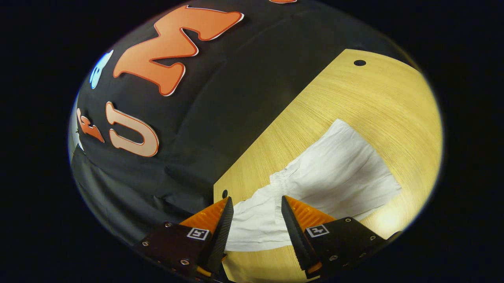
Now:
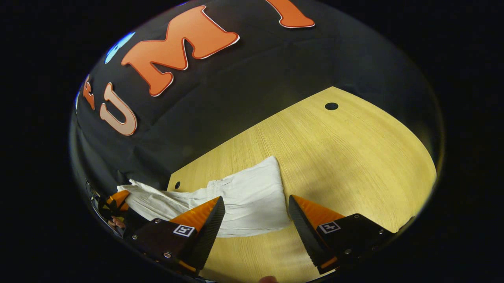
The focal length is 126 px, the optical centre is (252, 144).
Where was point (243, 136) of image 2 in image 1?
[286, 116]
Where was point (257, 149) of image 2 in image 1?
[311, 121]
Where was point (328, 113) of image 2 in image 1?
[361, 68]
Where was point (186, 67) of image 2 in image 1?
[196, 52]
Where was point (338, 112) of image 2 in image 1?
[369, 66]
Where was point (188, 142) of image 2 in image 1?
[225, 139]
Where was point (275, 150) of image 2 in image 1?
[333, 113]
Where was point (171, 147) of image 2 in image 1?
[206, 152]
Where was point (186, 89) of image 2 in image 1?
[205, 74]
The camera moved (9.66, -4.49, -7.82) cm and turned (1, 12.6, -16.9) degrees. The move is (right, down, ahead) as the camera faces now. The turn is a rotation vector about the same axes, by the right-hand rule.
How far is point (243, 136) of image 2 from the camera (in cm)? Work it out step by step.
Match in image 1: (286, 116)
Lens distortion: too large to triangulate
Depth ≈ 53.8 cm
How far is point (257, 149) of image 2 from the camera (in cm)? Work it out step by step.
Match in image 1: (311, 121)
Lens distortion: too large to triangulate
Depth ≈ 43.5 cm
